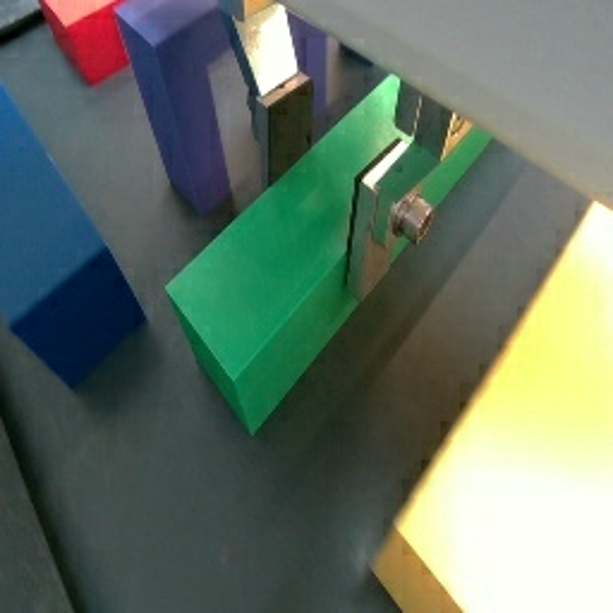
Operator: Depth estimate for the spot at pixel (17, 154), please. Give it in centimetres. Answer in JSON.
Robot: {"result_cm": 15.8}
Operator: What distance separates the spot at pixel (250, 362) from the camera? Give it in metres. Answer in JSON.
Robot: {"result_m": 0.110}
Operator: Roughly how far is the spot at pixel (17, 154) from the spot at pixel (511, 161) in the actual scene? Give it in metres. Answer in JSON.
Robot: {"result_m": 0.235}
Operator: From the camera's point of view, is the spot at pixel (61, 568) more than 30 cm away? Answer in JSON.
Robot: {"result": false}
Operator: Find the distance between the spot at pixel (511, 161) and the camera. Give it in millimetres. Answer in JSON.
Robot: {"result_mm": 196}
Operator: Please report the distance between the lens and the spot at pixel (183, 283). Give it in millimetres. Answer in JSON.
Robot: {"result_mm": 120}
